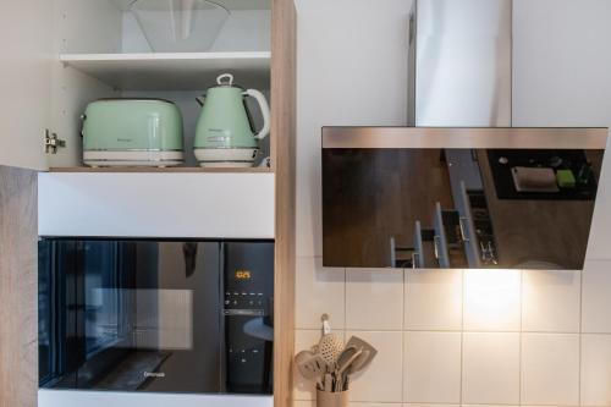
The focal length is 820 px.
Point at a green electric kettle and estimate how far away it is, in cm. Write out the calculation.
Position in the image: (229, 126)
Opposite edges: (224, 166), (232, 76)
Size in pixels = √((232 − 224)² + (166 − 76)²) = 90 px
True size ≈ 23.7 cm
Depth = focal length × true size ÷ size in pixels = 820 × 23.7 ÷ 90 = 215.9 cm
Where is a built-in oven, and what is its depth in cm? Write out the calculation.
Position in the image: (155, 315)
Opposite edges: (40, 313), (273, 320)
Size in pixels = √((273 − 40)² + (320 − 313)²) = 233 px
True size ≈ 59.6 cm
Depth = focal length × true size ÷ size in pixels = 820 × 59.6 ÷ 233 = 209.8 cm
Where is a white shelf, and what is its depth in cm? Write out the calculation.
Position in the image: (172, 69)
Opposite edges: (60, 59), (268, 71)
Size in pixels = √((268 − 60)² + (71 − 59)²) = 208 px
True size ≈ 56.7 cm
Depth = focal length × true size ÷ size in pixels = 820 × 56.7 ÷ 208 = 223.5 cm
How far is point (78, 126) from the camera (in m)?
2.261
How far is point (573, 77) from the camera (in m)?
2.482
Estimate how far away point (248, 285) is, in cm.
208.0
